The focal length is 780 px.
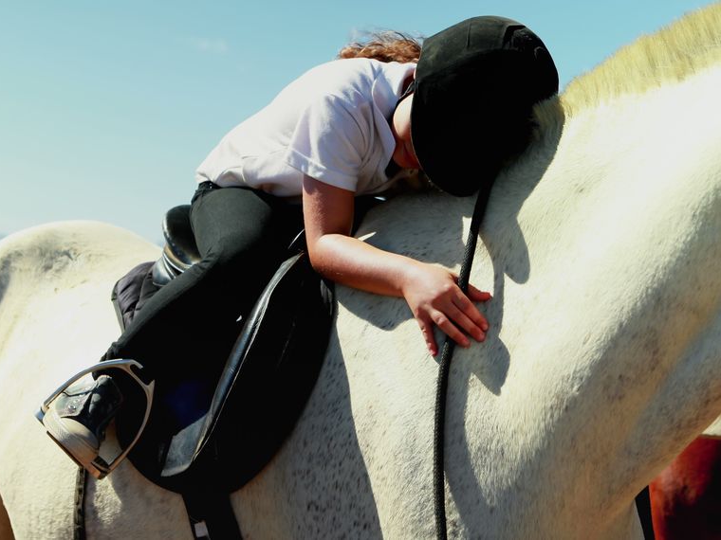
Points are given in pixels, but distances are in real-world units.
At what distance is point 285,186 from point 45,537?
1175 millimetres

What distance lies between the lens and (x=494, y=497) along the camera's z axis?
1395 mm

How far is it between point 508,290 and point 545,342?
0.14 m

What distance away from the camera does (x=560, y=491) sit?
1364 mm

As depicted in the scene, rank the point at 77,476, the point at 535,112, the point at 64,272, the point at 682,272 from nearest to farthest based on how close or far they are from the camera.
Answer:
the point at 682,272 < the point at 535,112 < the point at 77,476 < the point at 64,272

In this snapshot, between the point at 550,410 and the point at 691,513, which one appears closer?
the point at 550,410

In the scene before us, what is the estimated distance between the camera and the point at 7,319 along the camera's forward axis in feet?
8.59

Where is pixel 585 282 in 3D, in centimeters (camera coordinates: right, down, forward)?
(39, 2, 136)

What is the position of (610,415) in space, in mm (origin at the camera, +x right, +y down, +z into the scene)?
(424, 247, 1339)

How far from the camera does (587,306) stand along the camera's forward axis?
1.35 metres

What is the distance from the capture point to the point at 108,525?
190 cm

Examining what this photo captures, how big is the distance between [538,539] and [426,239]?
639mm

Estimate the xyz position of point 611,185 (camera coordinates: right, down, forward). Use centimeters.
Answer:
(45, -15, 140)

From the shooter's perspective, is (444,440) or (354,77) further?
(354,77)

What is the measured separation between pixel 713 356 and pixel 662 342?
8 centimetres

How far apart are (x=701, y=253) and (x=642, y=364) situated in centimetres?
20

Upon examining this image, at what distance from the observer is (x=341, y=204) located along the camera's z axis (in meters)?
1.69

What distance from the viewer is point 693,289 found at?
1.26m

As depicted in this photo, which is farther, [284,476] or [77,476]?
[77,476]

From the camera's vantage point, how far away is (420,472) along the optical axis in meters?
1.45

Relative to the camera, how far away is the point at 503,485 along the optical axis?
1.39 meters

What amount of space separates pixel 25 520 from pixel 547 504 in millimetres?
1553

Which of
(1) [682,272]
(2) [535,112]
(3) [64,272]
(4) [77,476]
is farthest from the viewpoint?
(3) [64,272]
